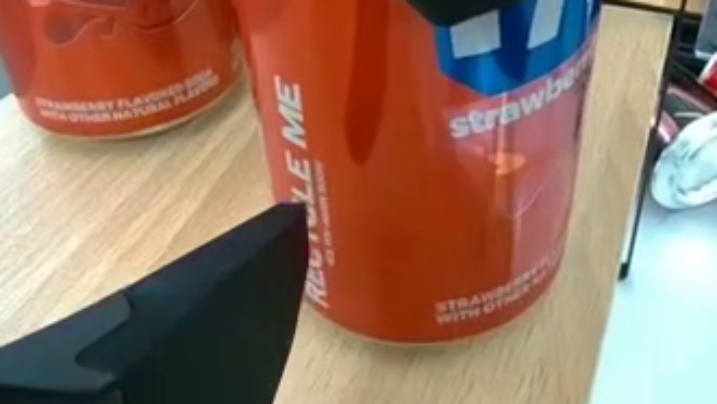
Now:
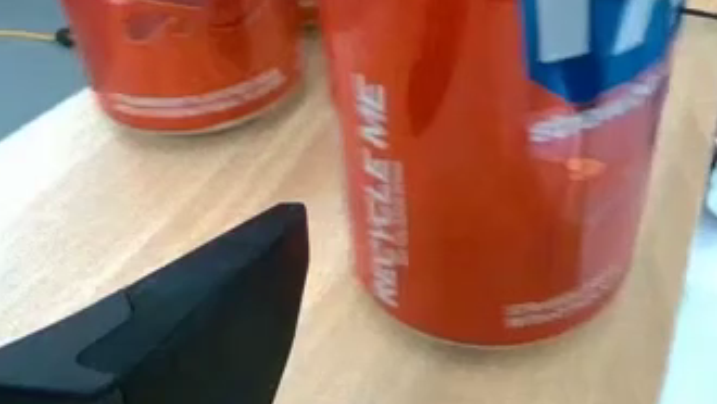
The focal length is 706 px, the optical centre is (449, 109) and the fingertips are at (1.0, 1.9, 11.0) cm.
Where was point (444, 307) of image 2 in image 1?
[374, 305]
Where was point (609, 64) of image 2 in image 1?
[525, 58]
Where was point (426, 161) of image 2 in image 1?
[347, 160]
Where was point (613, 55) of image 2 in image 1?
[528, 49]
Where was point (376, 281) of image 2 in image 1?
[307, 281]
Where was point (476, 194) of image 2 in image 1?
[400, 191]
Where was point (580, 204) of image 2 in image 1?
[506, 199]
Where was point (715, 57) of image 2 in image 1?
[653, 49]
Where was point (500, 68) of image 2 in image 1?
[416, 64]
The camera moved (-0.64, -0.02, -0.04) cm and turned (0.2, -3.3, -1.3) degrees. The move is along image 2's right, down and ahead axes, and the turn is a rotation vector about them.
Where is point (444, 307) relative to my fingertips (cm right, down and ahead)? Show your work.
Same point in image 1: (374, 305)
Lens distortion: small
Without the rotation = (374, 305) rotated by (-0.2, 3.3, 1.3) degrees = (410, 305)
Parallax in x = 410 − 444 = -34 px
Pixels from centre = 410 − 449 = -39 px
Depth = (focal length × move right − pixels from centre × move ahead) / parallax = (706 × (-0.64) − (-39) × (-0.04)) / (-34) = (-451.84 − 1.56) / (-34) = -453.4 / (-34) = 13.3 cm
Right of the camera = (x − centre x) × depth / focal length = (444 − 449) × 13.3 / 706 = -0.1 cm
Down from the camera = (y − centre y) × depth / focal length = (307 − 109) × 13.3 / 706 = 3.7 cm
From the fingertips = (right, down, depth) − fingertips = (-0.1, 3.7, 13.3) − (1.0, 1.9, 11.0) = (-1.1, 1.8, 2.3) cm
Would closing now pinch that exact spot? no
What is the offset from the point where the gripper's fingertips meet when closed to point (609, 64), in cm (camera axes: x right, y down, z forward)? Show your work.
Same point in image 1: (525, 58)
Lens distortion: small
Without the rotation = (525, 58) rotated by (-0.2, 3.3, 1.3) degrees = (568, 62)
Parallax in x = 568 − 609 = -41 px
Pixels from centre = 568 − 449 = 119 px
Depth = (focal length × move right − pixels from centre × move ahead) / parallax = (706 × (-0.64) − 119 × (-0.04)) / (-41) = (-451.84 − (-4.76)) / (-41) = -447.08 / (-41) = 10.9 cm
Right of the camera = (x − centre x) × depth / focal length = (609 − 449) × 10.9 / 706 = 2.5 cm
Down from the camera = (y − centre y) × depth / focal length = (64 − 109) × 10.9 / 706 = -0.7 cm
From the fingertips = (right, down, depth) − fingertips = (2.5, -0.7, 10.9) − (1.0, 1.9, 11.0) = (1.5, -2.6, -0.1) cm
Would closing now pinch that exact spot? no
